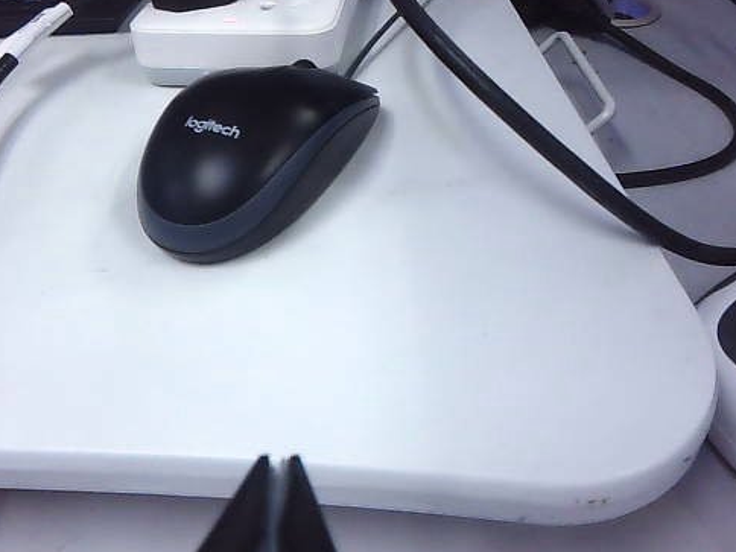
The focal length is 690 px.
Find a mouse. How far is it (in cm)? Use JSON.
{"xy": [250, 142], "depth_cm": 21.4}
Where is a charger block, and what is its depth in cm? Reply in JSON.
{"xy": [291, 15], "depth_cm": 29.8}
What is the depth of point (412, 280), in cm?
21.2
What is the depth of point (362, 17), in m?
0.366
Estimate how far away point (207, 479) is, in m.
0.168
